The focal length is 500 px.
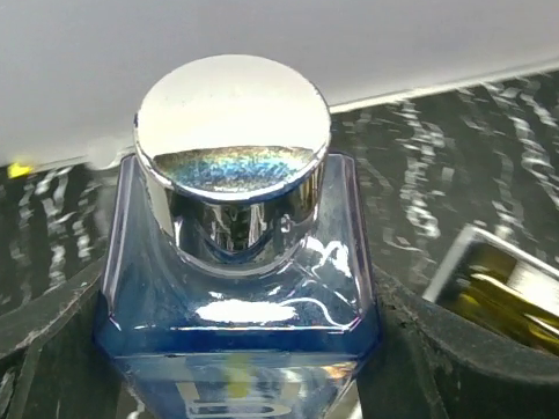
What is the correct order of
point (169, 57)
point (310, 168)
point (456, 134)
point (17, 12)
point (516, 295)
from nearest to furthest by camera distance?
point (310, 168) < point (516, 295) < point (17, 12) < point (169, 57) < point (456, 134)

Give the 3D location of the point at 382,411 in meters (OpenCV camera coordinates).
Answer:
(0.022, 0.043, 0.109)

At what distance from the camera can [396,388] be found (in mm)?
99

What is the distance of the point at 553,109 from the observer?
2.148 ft

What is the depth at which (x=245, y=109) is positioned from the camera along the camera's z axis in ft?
0.299

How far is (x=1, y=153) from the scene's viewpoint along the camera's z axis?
667 millimetres

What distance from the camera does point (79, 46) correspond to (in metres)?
0.544

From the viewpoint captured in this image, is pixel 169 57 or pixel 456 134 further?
pixel 456 134

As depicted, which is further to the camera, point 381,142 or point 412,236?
point 381,142

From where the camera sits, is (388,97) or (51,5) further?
(388,97)

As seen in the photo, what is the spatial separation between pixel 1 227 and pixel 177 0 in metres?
0.375

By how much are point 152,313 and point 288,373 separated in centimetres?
3.4

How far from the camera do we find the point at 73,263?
60.4 cm

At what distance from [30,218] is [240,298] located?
0.623 m

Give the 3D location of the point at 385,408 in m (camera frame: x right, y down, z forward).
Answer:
(0.022, 0.041, 0.107)

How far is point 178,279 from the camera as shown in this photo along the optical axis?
0.345ft

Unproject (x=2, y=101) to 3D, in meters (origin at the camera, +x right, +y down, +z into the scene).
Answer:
(-0.341, -0.133, 0.588)

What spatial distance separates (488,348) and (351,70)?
0.617m

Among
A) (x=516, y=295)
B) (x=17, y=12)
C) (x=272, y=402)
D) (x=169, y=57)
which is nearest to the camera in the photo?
(x=272, y=402)

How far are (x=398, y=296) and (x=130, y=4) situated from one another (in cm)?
50.4

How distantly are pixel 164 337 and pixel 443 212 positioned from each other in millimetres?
545

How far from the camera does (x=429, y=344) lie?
82 millimetres

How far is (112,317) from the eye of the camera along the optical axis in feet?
0.336
